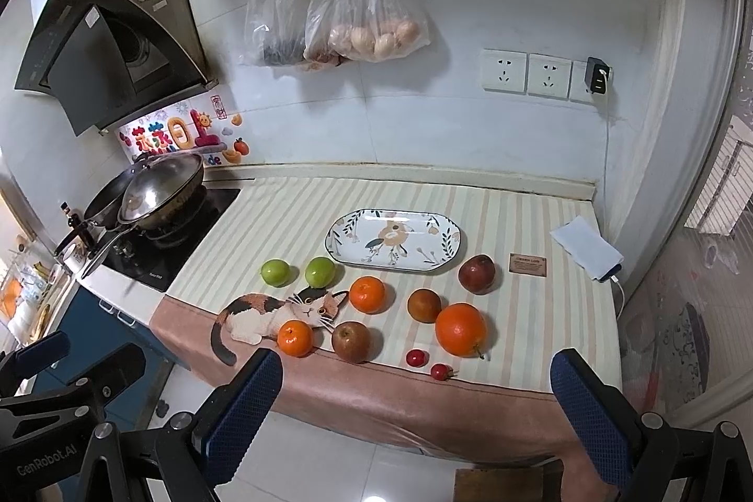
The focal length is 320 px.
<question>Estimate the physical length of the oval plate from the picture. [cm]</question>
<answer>Best guess, 28.1 centimeters.</answer>
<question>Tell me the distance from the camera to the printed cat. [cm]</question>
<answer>About 57.8 centimeters.</answer>
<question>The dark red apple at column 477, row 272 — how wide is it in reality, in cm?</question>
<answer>The dark red apple at column 477, row 272: about 6.7 centimeters.</answer>
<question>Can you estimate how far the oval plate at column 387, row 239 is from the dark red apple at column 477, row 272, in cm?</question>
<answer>That's roughly 22.3 centimeters.</answer>
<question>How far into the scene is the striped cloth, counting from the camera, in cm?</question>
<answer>I'd estimate 77.2 centimeters.</answer>
